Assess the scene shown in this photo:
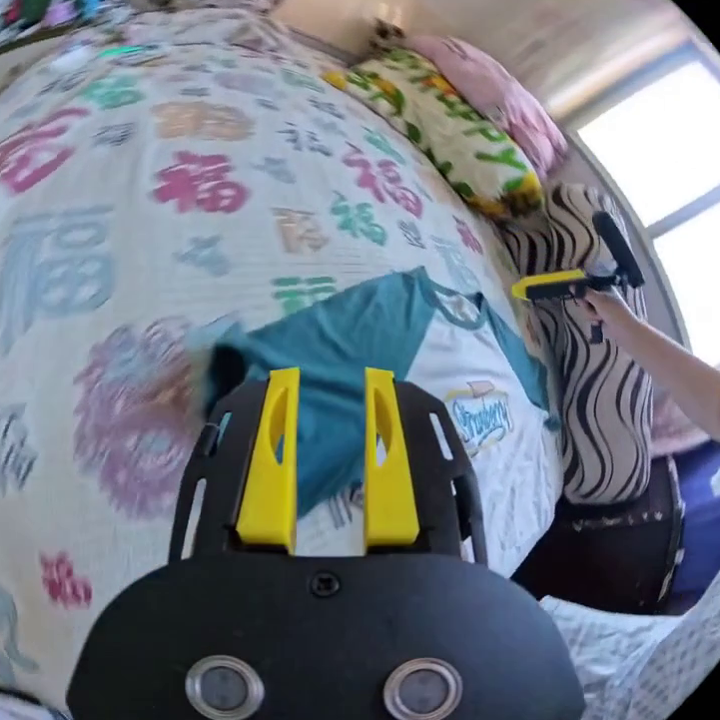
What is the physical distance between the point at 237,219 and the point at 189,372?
8.54 inches

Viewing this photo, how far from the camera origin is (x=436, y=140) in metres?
0.84

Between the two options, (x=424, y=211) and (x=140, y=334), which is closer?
(x=140, y=334)

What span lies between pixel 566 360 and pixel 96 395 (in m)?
1.10

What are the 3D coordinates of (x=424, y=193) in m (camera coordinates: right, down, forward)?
(0.187, -0.459, 0.692)

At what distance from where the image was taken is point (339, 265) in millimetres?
391

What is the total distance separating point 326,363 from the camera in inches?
12.78

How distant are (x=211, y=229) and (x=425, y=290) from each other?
1.161 ft

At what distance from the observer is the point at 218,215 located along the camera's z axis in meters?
0.30

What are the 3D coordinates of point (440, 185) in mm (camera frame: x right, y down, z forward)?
(281, -582, 819)

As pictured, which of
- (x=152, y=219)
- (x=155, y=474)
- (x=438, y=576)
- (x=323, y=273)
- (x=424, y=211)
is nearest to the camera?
(x=438, y=576)

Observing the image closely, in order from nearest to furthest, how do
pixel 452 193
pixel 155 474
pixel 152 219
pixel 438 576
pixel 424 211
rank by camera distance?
1. pixel 438 576
2. pixel 155 474
3. pixel 152 219
4. pixel 424 211
5. pixel 452 193

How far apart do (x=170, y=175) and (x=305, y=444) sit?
0.40 m

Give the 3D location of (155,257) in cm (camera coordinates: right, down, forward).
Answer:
(-22.2, -11.5, 24.4)

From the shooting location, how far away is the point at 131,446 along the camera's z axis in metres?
0.18

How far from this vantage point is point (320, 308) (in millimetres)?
345

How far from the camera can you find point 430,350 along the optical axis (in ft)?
1.43

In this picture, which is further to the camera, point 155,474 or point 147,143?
point 147,143

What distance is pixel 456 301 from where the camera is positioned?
1.768 ft

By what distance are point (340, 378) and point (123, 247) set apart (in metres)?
0.30

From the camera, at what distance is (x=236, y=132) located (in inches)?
14.75

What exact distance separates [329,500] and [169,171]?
1.558 ft

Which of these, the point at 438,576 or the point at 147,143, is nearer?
the point at 438,576
